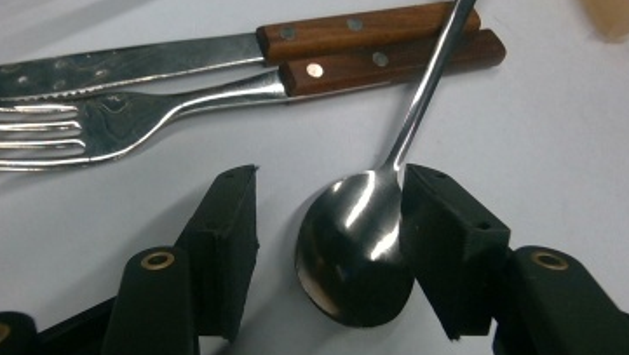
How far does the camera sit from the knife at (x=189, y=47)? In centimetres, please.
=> I'd say 12 centimetres.
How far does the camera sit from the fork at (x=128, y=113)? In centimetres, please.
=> I'd say 11 centimetres.
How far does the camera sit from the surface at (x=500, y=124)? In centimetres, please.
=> I'd say 15 centimetres.
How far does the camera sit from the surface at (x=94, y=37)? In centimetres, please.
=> I'd say 12 centimetres.
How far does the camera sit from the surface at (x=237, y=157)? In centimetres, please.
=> I'd say 12 centimetres.
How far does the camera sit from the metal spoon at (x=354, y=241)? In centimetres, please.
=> I'd say 10 centimetres.
